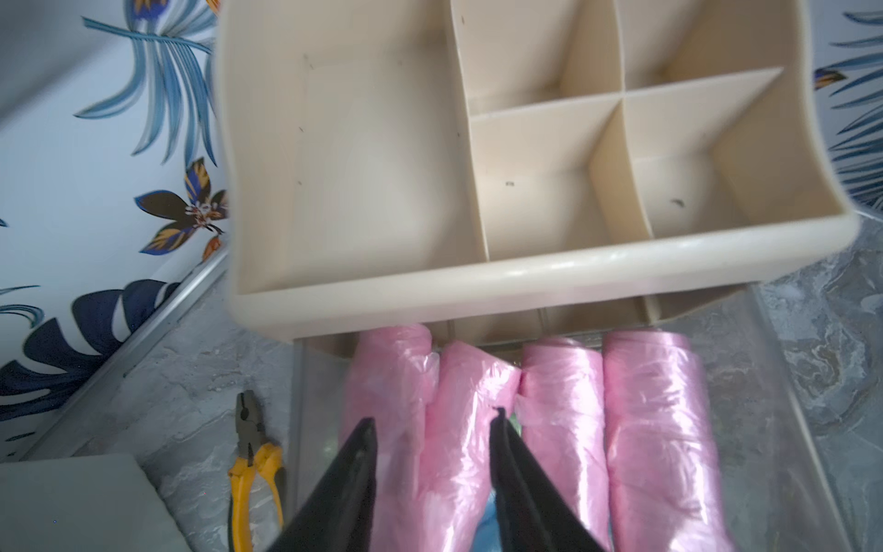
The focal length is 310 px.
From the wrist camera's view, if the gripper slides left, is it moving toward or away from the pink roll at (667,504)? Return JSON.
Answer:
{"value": "away from"}
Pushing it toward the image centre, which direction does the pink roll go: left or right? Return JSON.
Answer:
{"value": "left"}
